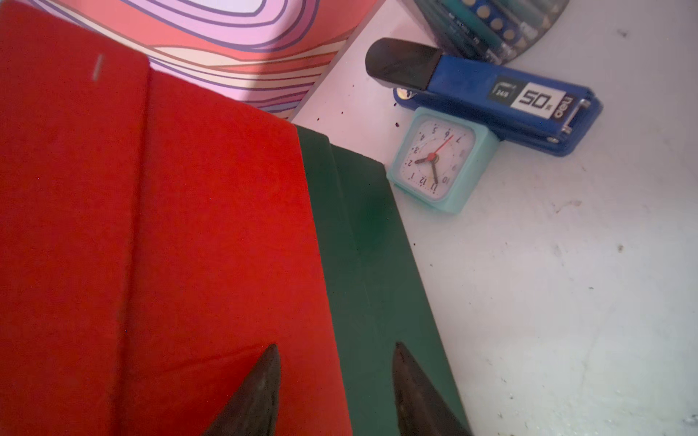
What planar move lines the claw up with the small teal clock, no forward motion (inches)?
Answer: right 3.1 in, then up 2.1 in
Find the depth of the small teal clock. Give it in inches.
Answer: roughly 7.0 in
